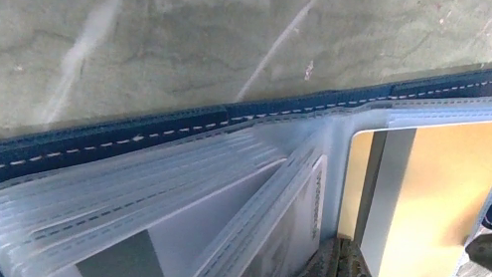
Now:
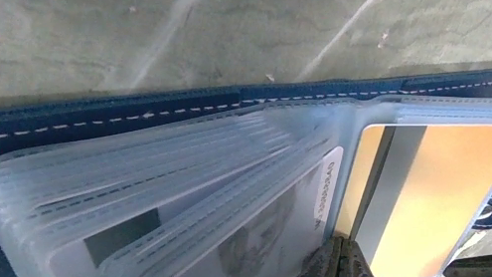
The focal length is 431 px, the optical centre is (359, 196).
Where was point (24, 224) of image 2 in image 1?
moved
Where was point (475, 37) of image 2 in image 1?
[416, 59]
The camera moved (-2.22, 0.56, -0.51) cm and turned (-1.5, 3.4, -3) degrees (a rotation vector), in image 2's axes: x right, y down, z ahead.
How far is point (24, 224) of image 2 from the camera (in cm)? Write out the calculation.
Match in image 1: it moved, so can't triangulate
Depth: about 7.5 cm
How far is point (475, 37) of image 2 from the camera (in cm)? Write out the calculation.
Match in image 1: (416, 59)
Lens distortion: small
With the camera's turn undone = (416, 59) rotated by (1.5, -3.4, 3) degrees = (398, 50)
Disparity in x = 398 - 475 = -77 px
Pixels from centre = 398 - 359 = 39 px
Depth = (focal length * move right - pixels from centre * move ahead) / disparity = (431 * (-2.22) - 39 * (-0.51)) / (-77) = (-956.82 - (-19.89)) / (-77) = -936.93 / (-77) = 12.2 cm
